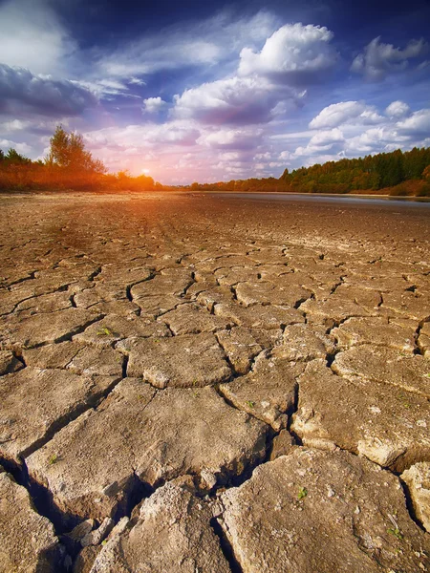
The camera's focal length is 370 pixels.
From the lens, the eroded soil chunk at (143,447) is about sixty-seven centimetres away.
